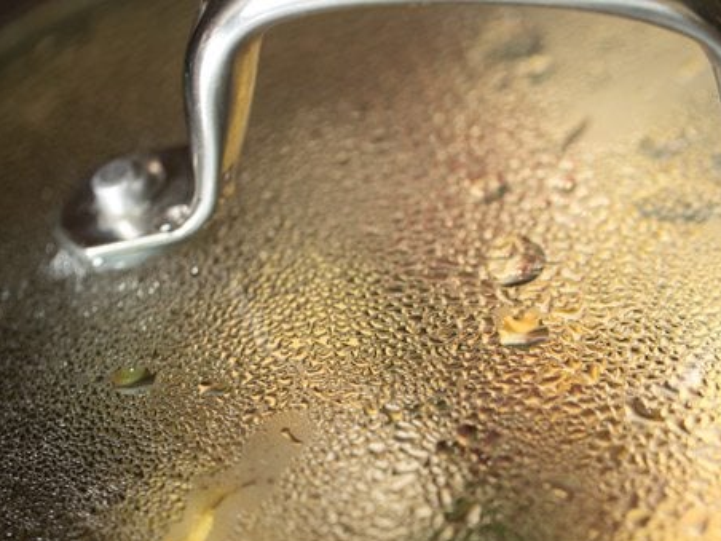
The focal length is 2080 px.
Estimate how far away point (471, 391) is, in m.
0.281
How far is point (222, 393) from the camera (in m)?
0.281
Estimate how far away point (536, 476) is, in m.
0.273
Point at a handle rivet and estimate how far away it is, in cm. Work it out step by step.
Pixel: (126, 185)
Edges: (94, 201), (161, 166)
Apparent size = √((161 − 94)² + (201 − 166)²) = 76 px
Actual size ≈ 1.1 cm
Depth = focal length × actual size ÷ apparent size = 2080 × 1.1 ÷ 76 = 30.1 cm
